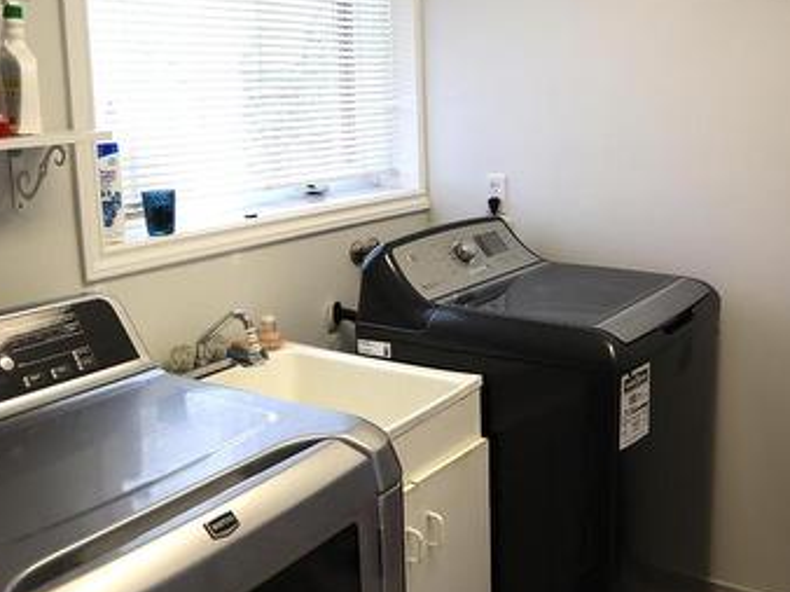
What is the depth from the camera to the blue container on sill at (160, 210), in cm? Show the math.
Edge pixels: (158, 189), (158, 237)
True size across the line of sight ≈ 10.5 cm
Apparent size = 237 − 189 = 48 px
Focal length ≈ 900 px
Distance from the camera = focal length × true size / apparent size = 900 × 10.5 / 48 = 196.9 cm
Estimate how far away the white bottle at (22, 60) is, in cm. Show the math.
Edge pixels: (14, 2), (26, 135)
True size across the line of sight ≈ 22.1 cm
Apparent size = √((26 − 14)² + (135 − 2)²) = 134 px
Distance from the camera = focal length × true size / apparent size = 900 × 22.1 / 134 = 148.4 cm
